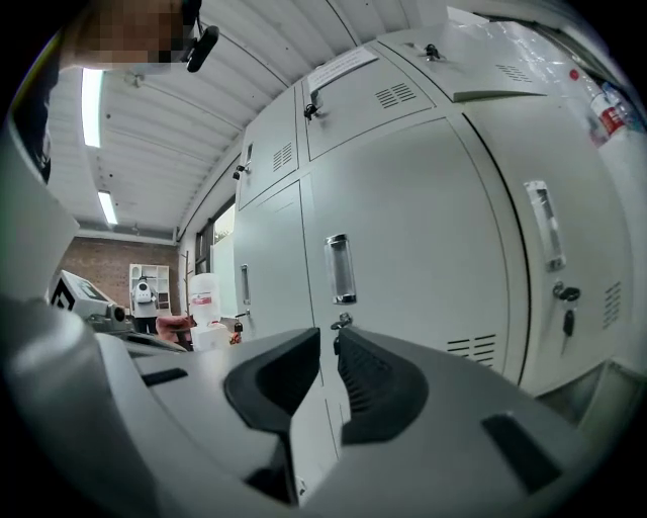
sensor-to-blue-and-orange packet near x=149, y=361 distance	not found
handle pixel	x=340, y=268
point x=337, y=229 z distance from camera	24.7 centimeters
